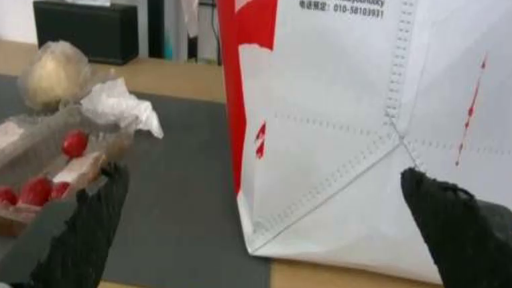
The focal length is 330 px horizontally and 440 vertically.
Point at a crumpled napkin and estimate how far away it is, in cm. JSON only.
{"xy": [119, 106], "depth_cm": 47.3}
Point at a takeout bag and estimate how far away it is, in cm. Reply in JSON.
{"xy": [397, 103], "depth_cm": 23.4}
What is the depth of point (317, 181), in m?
0.259
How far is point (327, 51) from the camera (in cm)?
23.3
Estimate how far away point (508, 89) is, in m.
0.223
